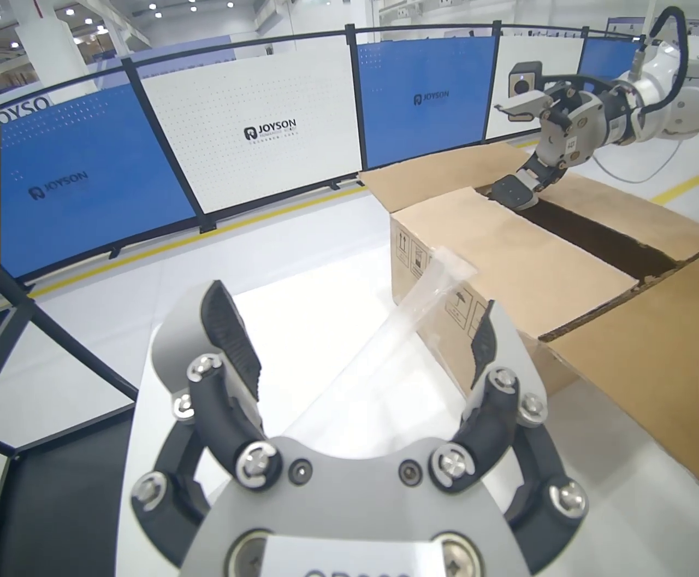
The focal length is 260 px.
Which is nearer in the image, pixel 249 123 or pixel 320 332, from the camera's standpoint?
pixel 320 332

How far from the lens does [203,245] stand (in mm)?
1998

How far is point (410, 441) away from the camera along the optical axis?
0.940ft

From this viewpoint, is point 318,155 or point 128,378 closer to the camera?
point 128,378

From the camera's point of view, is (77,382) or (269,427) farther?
(77,382)

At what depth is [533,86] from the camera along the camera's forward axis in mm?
303

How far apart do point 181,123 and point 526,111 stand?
86.88 inches

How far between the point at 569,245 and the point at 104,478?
0.89 m

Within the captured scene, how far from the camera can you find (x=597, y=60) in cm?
245.3

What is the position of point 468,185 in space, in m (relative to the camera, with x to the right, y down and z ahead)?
(0.162, -0.147, 0.367)

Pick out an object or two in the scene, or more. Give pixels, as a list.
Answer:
- clear plastic strip [426,295]

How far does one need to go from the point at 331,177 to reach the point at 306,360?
228.1 centimetres

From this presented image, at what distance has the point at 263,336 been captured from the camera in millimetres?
424

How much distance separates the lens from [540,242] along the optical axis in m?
0.25

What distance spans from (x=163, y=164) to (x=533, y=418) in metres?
2.41

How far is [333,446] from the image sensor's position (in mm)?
293

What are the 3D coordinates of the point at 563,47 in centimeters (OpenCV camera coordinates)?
(208.4, -241.6, 231.7)

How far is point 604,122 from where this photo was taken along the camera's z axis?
244 millimetres
